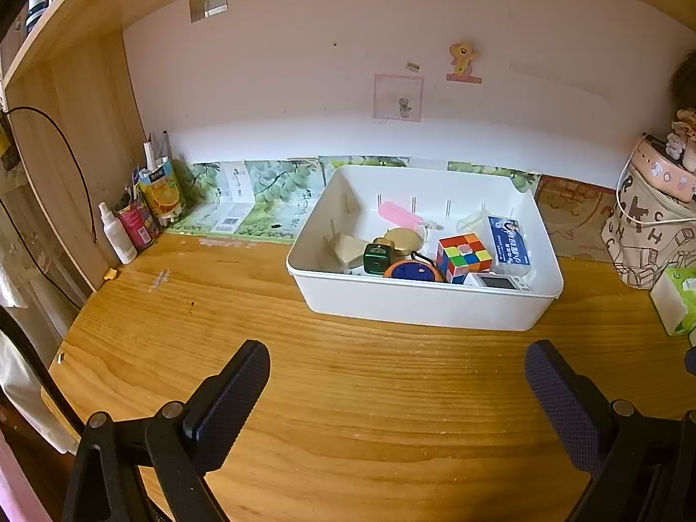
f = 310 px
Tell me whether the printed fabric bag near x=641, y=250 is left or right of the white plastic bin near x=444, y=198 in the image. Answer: right
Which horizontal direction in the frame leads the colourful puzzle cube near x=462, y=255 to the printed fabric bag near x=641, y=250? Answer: right
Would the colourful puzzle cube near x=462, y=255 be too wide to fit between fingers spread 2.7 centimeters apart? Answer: Yes.
